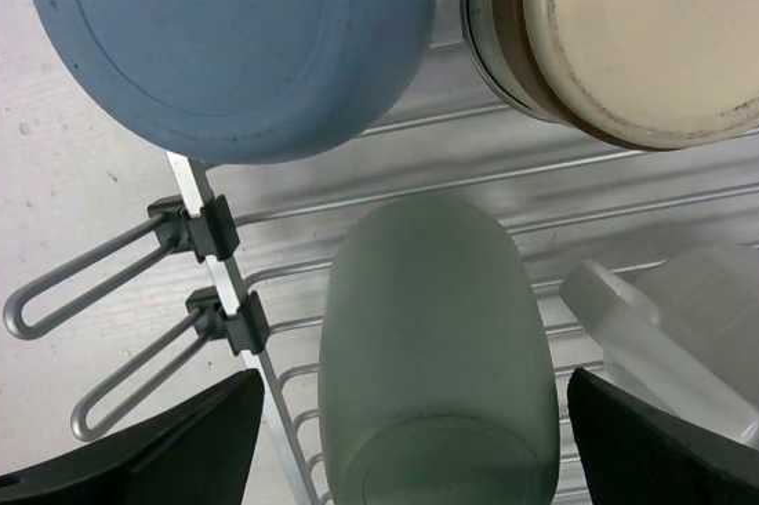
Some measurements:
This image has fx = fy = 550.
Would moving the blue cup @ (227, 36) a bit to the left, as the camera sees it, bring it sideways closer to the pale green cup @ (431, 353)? No
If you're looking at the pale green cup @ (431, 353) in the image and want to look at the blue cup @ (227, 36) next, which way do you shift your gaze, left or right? Left
